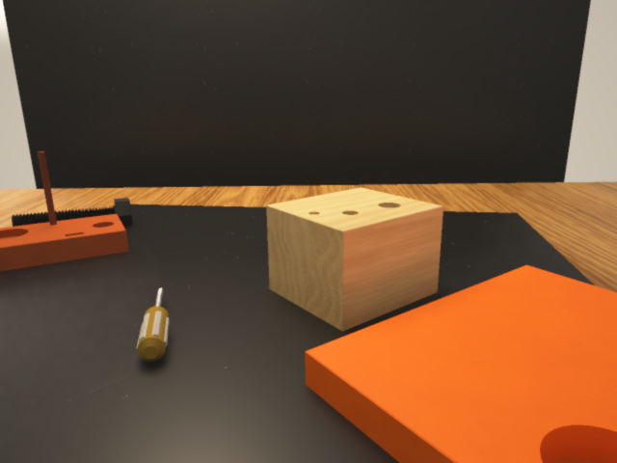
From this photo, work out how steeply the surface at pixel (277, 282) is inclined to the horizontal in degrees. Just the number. 90
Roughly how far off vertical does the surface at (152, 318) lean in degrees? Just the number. 83
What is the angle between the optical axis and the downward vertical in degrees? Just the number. 73
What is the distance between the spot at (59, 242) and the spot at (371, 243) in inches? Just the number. 9.9
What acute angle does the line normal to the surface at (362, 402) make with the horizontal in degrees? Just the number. 0
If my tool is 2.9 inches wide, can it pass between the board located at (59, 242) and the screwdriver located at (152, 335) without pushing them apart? Yes
